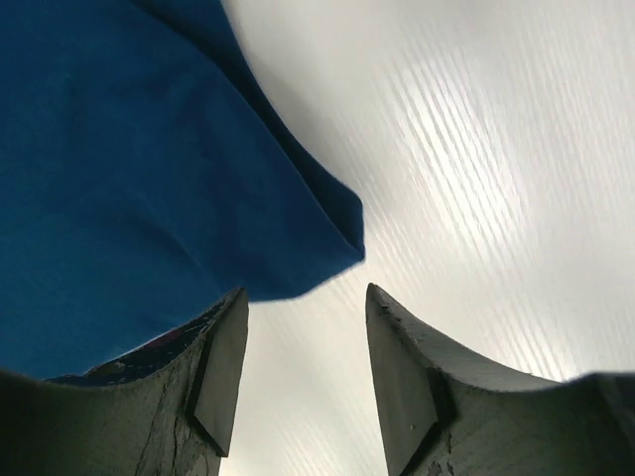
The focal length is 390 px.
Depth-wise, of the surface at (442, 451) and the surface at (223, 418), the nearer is the surface at (442, 451).
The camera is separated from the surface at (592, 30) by seventeen centimetres.
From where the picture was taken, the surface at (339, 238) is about twenty centimetres away.
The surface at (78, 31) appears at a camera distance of seventeen centimetres.
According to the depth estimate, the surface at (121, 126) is nineteen centimetres from the camera.
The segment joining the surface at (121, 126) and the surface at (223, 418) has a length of fifteen centimetres.
